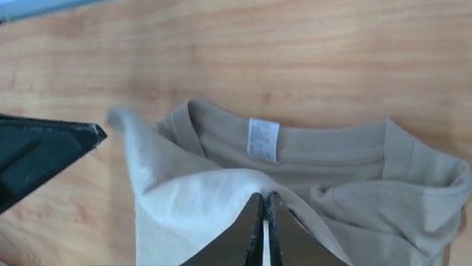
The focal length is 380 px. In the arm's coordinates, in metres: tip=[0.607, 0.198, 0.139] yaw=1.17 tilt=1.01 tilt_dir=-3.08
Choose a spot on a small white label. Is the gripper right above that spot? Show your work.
Small white label: at (264, 132)
Where the gripper would land: (367, 184)
Gap right in the image ≈ -0.081 m
Gap up in the image ≈ 0.035 m
Image right, in the arm's axes = (cos(yaw), sin(yaw)) = (cos(1.17), sin(1.17)) = (0.390, 0.921)
Image up, in the arm's axes = (-sin(yaw), cos(yaw)) = (-0.921, 0.390)
Move = gap right × image right + gap up × image up = -0.081 × (0.390, 0.921) + 0.035 × (-0.921, 0.390) = (-0.064, -0.061) m
Goal = tip + move = (0.607, 0.198) + (-0.064, -0.061) = (0.543, 0.137) m
Distance to move = √((-0.064)² + (-0.061)²) = 0.088 m
Lined up (within 0.02 m)? 0.088 ≥ 0.02, so no
